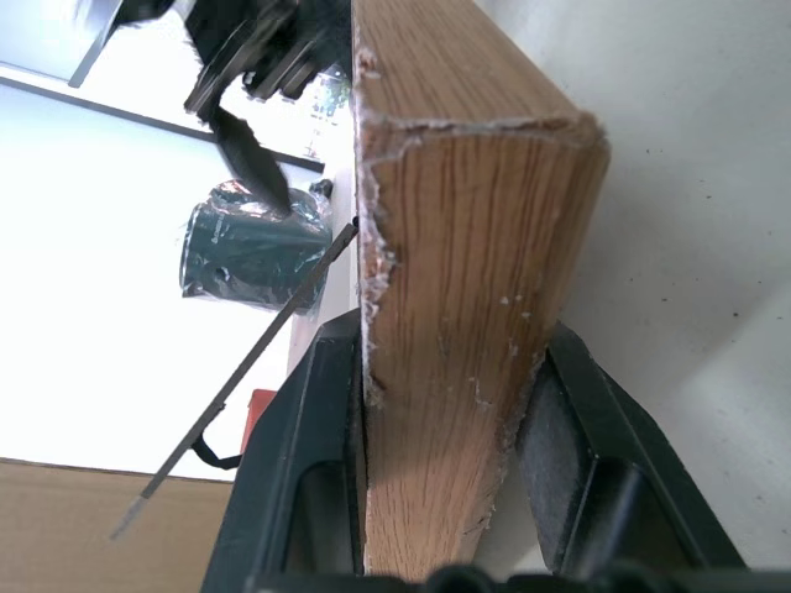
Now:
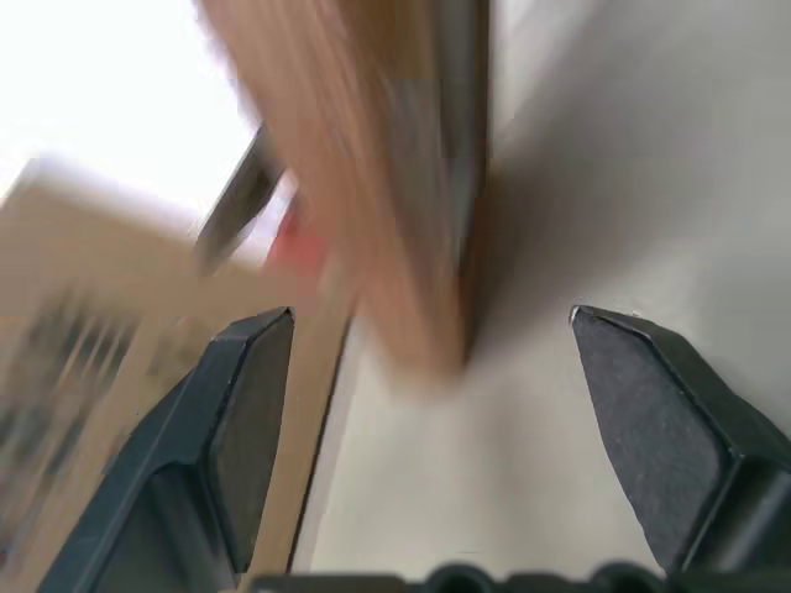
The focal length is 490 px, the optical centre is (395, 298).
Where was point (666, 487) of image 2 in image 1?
on the gripper
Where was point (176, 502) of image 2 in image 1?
on the gripper
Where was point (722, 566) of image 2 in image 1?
on the gripper
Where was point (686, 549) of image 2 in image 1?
on the gripper
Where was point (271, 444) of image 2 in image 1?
on the gripper
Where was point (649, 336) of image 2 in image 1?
on the gripper
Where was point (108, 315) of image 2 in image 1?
out of view
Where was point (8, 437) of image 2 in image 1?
out of view
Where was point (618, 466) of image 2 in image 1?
on the gripper
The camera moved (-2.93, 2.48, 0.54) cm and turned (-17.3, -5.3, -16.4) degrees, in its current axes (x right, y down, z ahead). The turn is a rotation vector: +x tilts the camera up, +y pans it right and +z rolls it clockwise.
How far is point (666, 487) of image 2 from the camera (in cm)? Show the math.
In image 1: it moves with the camera, so can't triangulate
Estimated depth: about 7.2 cm
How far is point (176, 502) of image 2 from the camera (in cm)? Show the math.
In image 1: it moves with the camera, so can't triangulate
Estimated depth: about 6.0 cm
